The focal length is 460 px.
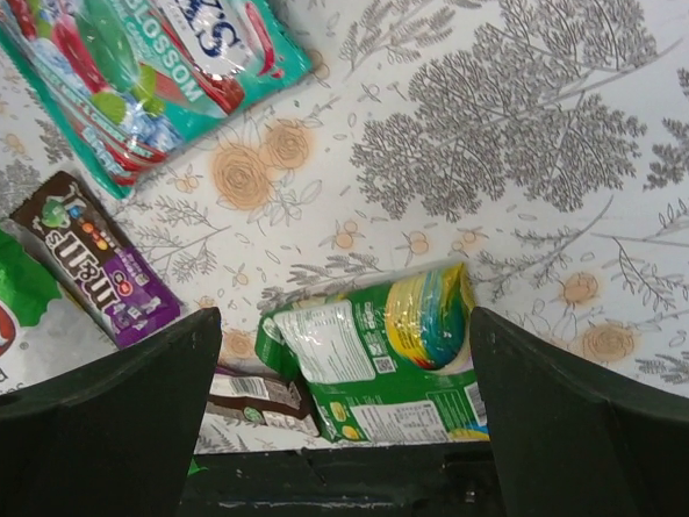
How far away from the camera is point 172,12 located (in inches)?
9.24

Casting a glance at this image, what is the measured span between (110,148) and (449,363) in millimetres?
246

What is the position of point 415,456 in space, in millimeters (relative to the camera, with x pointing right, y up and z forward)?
(56, -156, 359)

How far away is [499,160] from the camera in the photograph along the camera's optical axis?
0.237 metres

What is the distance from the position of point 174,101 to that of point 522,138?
18.9cm

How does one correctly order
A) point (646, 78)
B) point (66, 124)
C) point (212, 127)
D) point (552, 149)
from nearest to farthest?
point (646, 78), point (552, 149), point (212, 127), point (66, 124)

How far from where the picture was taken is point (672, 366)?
0.842 ft

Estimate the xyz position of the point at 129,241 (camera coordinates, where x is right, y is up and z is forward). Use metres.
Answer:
(-0.166, 0.013, 0.352)

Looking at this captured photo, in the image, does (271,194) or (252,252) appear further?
(252,252)

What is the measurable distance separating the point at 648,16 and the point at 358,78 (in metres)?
0.132

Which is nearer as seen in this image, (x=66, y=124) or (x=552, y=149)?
(x=552, y=149)

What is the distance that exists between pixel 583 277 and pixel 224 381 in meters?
0.266

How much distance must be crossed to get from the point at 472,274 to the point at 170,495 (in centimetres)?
20.7

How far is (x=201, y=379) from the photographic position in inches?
5.10

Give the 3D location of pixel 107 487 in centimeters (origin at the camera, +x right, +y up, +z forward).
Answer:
(-4.2, -4.1, 8.1)

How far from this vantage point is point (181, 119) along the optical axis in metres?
0.262

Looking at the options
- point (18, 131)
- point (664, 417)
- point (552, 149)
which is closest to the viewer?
point (664, 417)

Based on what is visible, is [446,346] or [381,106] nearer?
[381,106]

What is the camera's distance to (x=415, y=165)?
0.253 m

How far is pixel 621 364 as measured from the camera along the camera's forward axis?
0.874ft

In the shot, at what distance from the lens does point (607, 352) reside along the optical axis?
10.47 inches

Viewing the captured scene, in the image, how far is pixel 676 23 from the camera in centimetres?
18.9

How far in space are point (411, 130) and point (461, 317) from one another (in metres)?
0.110
